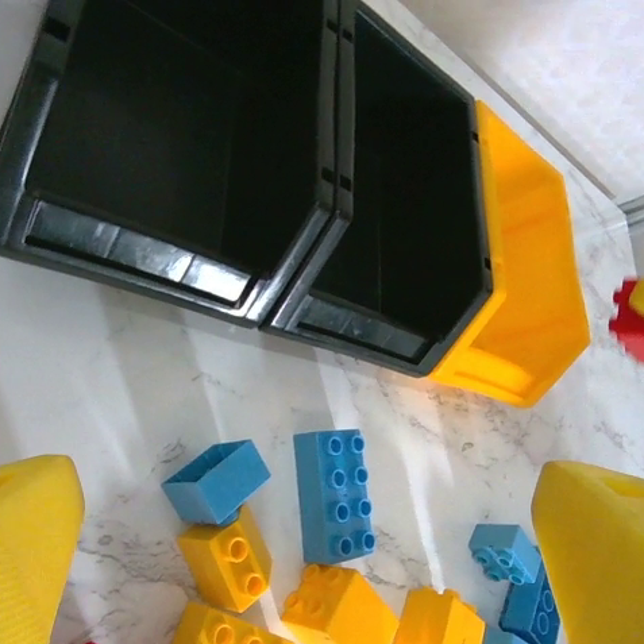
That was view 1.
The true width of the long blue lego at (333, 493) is 3.6 cm.
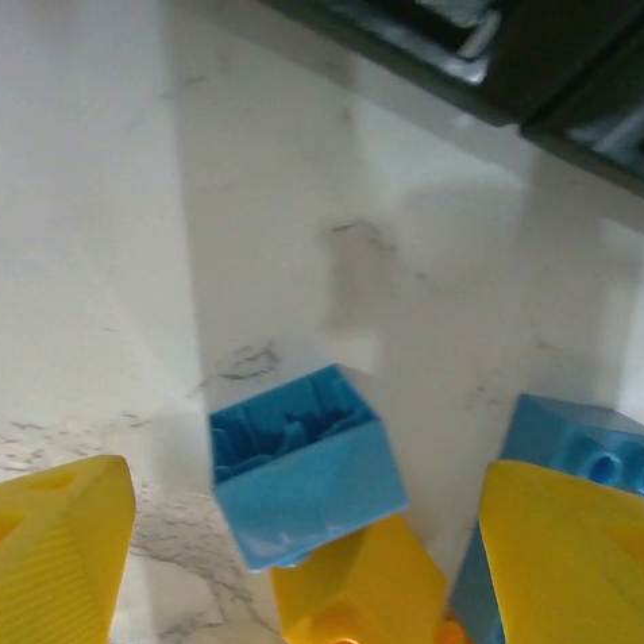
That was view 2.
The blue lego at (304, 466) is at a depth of 9.1 cm.
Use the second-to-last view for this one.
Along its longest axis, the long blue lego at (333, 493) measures 6.1 cm.
